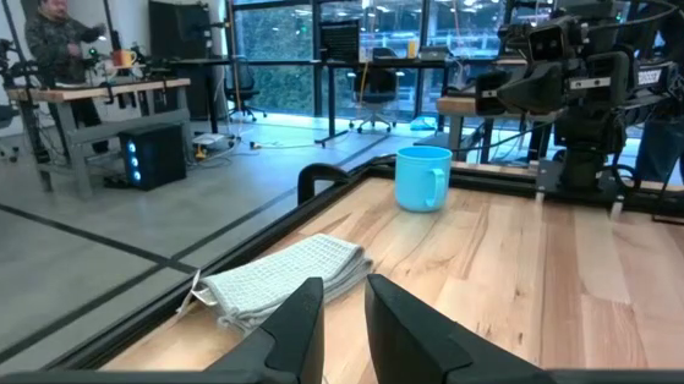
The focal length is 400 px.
- To bring the large teal mug to the cloth at (251, 288), should the robot move it toward the left or the right side of the image? Answer in JSON.
- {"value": "left"}
- Direction in the image for moving the cloth at (251, 288) to the large teal mug? Answer up or down. Answer in JSON.
- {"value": "up"}
- Would carrying the cloth at (251, 288) to the large teal mug move it farther from the camera or closer to the camera? Answer in JSON.
- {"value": "farther"}
- I need to know whether the large teal mug is too wide for fingers that open to 20 centimetres. Is it? Answer in JSON.
- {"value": false}
